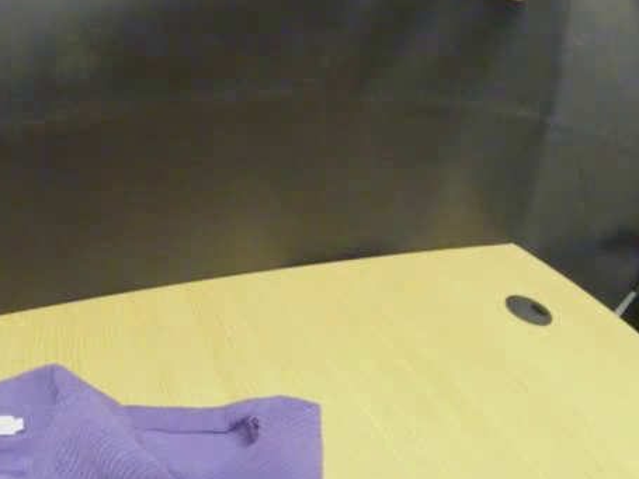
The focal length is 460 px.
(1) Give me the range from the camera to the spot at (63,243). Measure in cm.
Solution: 33.9 cm, roughly.
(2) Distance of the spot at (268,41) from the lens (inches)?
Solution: I'd estimate 13.2 in.
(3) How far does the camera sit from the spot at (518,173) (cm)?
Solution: The spot at (518,173) sits about 51.4 cm away.
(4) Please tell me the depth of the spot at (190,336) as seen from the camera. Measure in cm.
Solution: It's about 31.3 cm away.
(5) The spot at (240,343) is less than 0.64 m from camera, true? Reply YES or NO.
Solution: YES.
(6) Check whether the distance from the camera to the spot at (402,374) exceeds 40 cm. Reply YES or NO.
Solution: NO.
